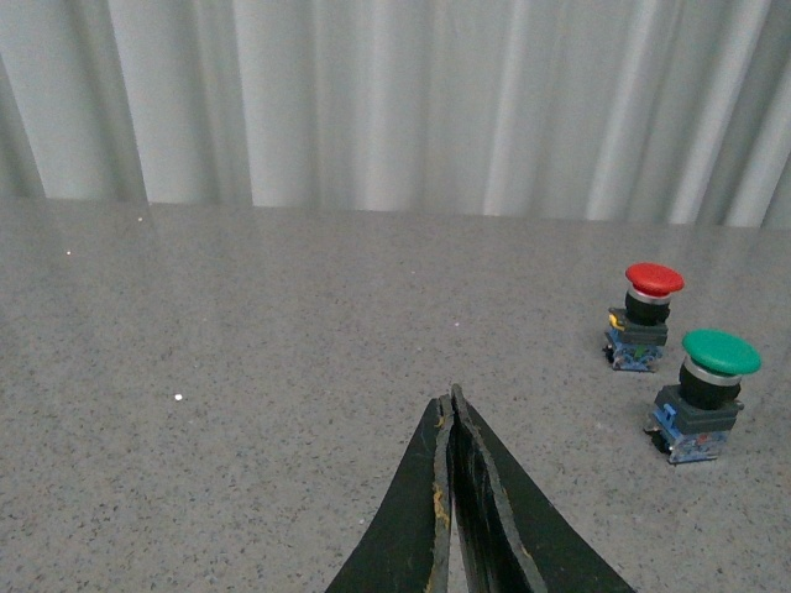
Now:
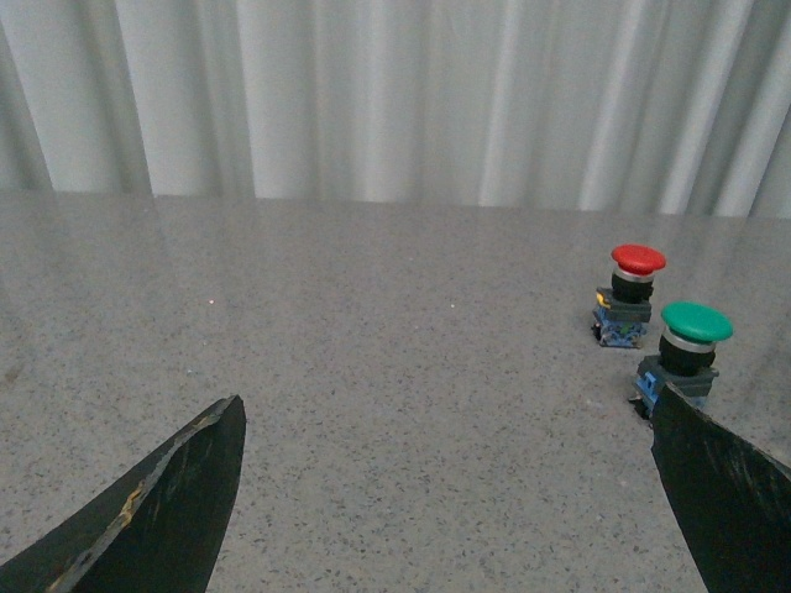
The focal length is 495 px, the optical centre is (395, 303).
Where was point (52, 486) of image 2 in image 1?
[26, 530]
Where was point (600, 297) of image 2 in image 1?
[612, 318]
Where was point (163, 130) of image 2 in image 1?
[159, 136]
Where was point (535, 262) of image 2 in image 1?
[542, 276]
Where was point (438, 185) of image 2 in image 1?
[441, 194]
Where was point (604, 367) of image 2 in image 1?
[618, 393]
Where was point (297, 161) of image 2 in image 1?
[296, 168]
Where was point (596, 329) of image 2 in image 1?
[608, 351]
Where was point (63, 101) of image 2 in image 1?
[56, 107]
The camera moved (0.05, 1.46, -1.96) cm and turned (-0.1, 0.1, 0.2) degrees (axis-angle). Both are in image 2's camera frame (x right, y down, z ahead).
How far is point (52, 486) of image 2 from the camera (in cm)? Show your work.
Match in image 1: (26, 530)
Lens distortion: small
Corrected for the turn = (26, 530) rotated by (0.1, -0.1, -0.2) degrees = (26, 531)
Parallax in y = 531 - 486 = 45 px
Pixels from centre = 531 - 303 = 228 px
Depth = (focal length * move down - pixels from centre * move ahead) / parallax = (495 * 1.46 - 228 * (-1.96)) / 45 = (722.7 - (-446.88)) / 45 = 1169.58 / 45 = 26.0 cm
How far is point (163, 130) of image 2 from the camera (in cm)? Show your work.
Match in image 1: (159, 136)
Lens distortion: small
Corrected for the turn = (159, 136) rotated by (0.1, -0.1, -0.2) degrees = (157, 136)
Parallax in x = 157 - 163 = -6 px, too small to triangulate
Depth ~ 66.1 cm
